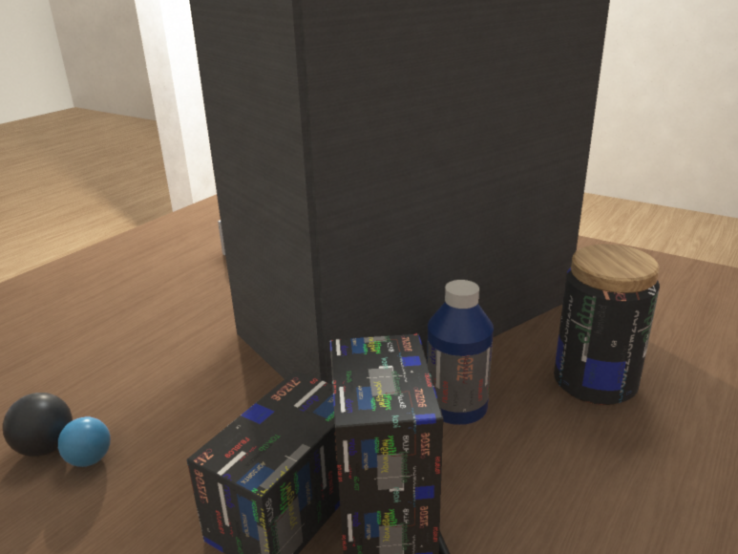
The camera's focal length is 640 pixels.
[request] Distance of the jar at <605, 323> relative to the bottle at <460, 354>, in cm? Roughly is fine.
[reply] Around 14cm, point to point.
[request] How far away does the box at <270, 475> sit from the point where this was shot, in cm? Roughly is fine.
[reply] 44cm.
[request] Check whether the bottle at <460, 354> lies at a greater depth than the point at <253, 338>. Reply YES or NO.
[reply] NO
